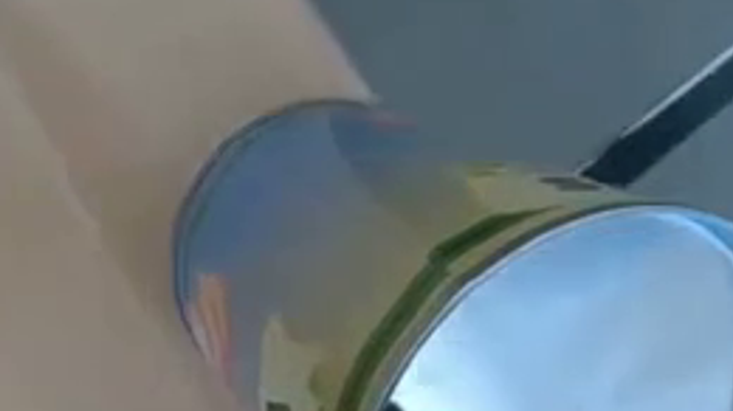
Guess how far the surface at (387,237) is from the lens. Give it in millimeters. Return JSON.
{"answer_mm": 127}
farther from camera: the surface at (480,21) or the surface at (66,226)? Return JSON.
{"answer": "surface at (480,21)"}
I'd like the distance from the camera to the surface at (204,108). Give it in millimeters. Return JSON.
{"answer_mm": 193}
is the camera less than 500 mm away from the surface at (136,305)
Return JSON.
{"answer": true}
